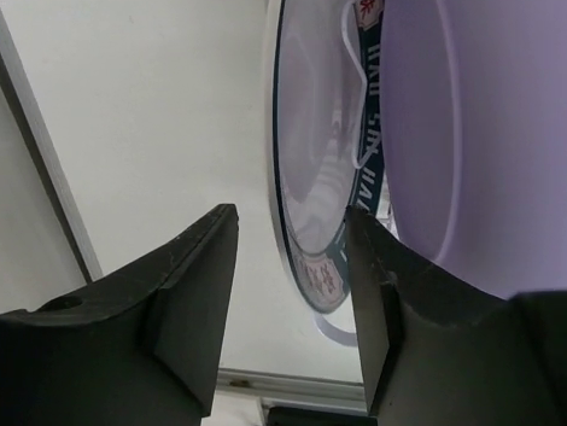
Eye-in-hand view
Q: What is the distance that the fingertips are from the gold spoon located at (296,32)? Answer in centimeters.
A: I don't see the gold spoon anywhere in the frame.
